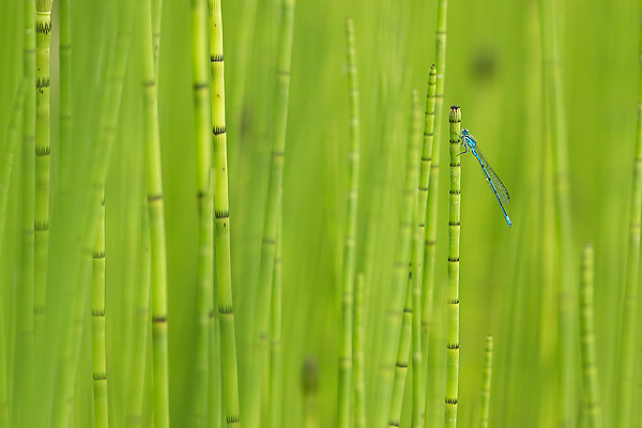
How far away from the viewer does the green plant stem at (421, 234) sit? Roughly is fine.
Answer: That's 37 cm.
